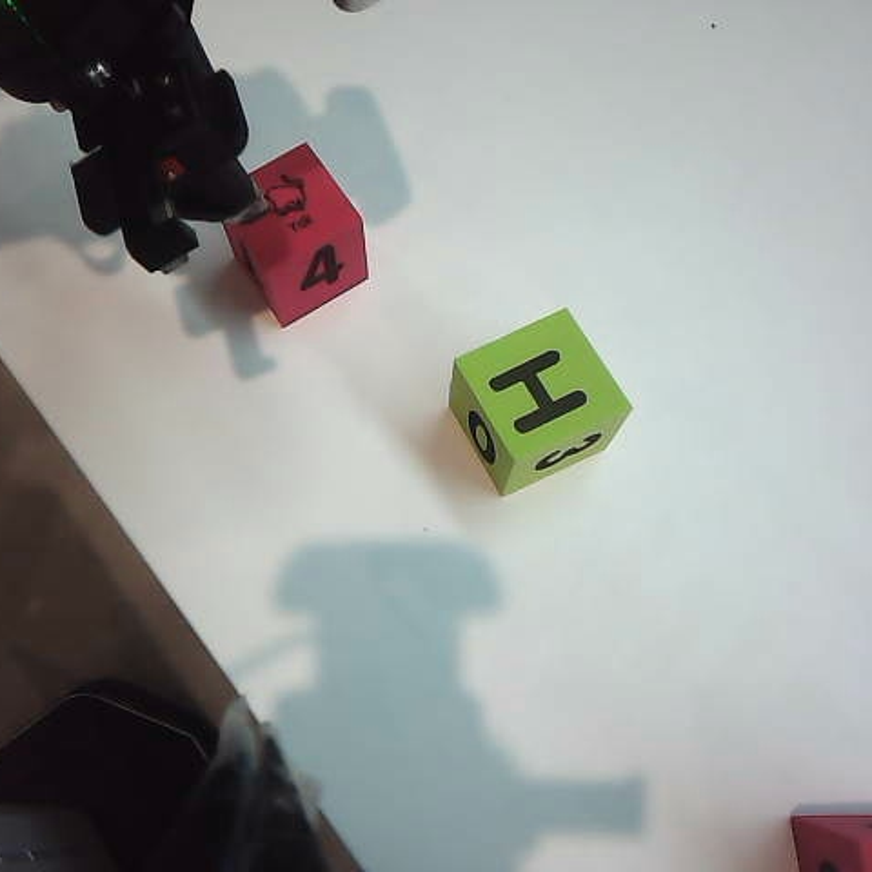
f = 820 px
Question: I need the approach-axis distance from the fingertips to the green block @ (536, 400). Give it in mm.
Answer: 223 millimetres

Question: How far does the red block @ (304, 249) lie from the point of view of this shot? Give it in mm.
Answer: 358 millimetres

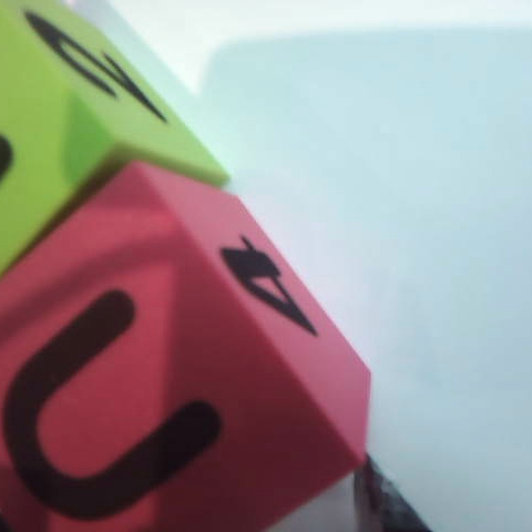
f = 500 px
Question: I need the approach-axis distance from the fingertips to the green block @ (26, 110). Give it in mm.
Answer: 11 millimetres

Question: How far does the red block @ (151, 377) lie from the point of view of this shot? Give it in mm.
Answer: 70 millimetres

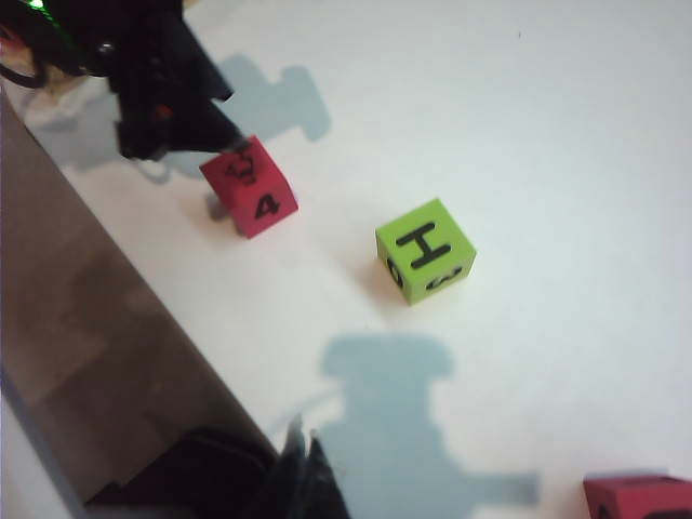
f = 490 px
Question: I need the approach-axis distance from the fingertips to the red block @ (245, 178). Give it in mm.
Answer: 280 millimetres

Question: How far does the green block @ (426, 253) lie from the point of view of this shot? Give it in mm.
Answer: 333 millimetres

